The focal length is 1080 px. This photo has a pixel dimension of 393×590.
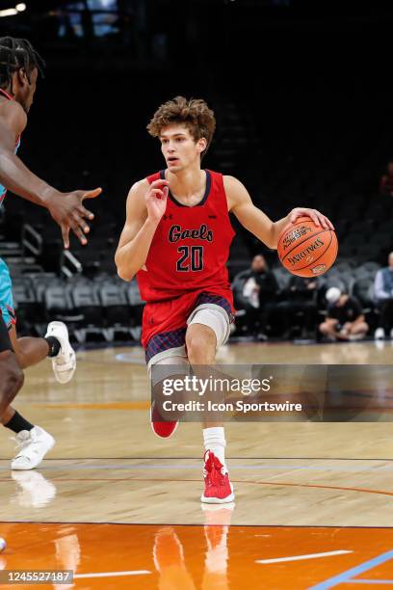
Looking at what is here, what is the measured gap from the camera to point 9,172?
394 cm

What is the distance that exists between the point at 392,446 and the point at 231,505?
6.71 feet

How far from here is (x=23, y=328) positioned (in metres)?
16.4

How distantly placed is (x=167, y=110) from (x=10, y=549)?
233 centimetres

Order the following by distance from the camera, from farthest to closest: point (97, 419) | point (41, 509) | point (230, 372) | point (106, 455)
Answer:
point (230, 372), point (97, 419), point (106, 455), point (41, 509)

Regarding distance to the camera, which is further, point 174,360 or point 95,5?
point 95,5

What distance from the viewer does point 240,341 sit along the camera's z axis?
17812 mm

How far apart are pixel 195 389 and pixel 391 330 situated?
41.2ft

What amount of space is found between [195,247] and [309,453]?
171 centimetres

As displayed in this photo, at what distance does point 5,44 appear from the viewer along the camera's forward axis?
194 inches

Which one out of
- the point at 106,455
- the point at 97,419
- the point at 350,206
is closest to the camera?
the point at 106,455

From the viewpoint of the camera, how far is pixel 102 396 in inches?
400

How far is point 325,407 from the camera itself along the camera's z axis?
8.72 metres

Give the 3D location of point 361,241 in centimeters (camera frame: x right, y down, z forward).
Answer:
(327, -106, 2139)

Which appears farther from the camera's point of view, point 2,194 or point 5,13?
point 5,13

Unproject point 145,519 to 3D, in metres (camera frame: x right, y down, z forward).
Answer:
(-0.22, 0.97, 4.66)

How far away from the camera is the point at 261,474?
18.9 feet

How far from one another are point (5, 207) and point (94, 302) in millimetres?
5455

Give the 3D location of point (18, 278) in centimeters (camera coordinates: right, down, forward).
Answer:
(-302, -29, 1833)

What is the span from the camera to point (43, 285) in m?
17.9

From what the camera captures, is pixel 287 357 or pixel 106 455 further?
pixel 287 357

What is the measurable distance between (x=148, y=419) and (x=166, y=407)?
8.69ft

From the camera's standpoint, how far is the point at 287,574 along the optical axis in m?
3.66
